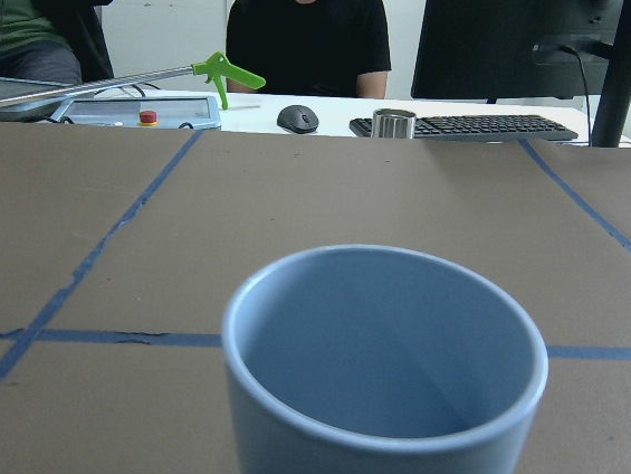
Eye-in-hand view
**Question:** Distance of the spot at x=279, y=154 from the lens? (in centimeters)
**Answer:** 57.3

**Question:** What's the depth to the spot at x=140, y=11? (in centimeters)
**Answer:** 231.4

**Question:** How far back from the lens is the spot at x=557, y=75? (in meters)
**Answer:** 0.734

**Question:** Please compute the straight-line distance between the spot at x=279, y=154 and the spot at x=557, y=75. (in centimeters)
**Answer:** 44.7

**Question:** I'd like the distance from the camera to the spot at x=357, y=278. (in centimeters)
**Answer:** 16.2

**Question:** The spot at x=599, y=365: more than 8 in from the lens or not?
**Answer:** yes

